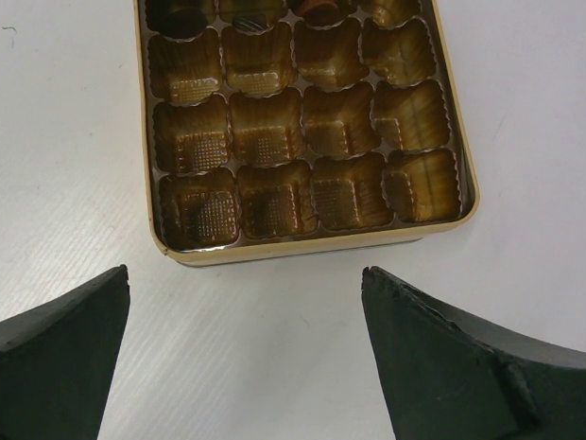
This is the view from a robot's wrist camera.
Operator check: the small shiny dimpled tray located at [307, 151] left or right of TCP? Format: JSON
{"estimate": "right"}
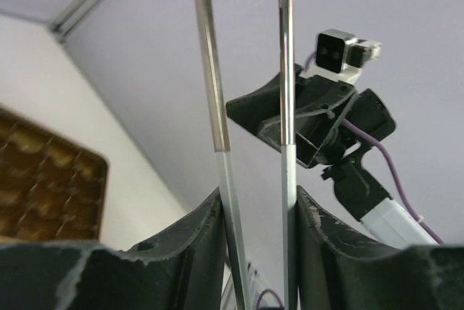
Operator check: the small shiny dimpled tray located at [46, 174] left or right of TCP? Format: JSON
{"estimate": "left"}
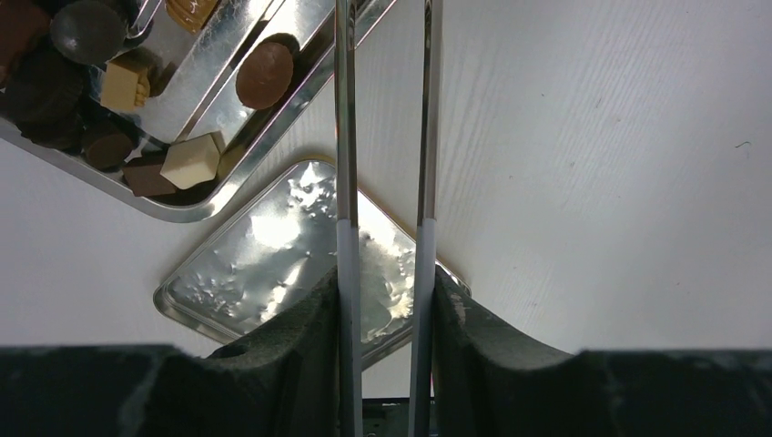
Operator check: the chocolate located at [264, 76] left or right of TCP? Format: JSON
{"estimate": "left"}
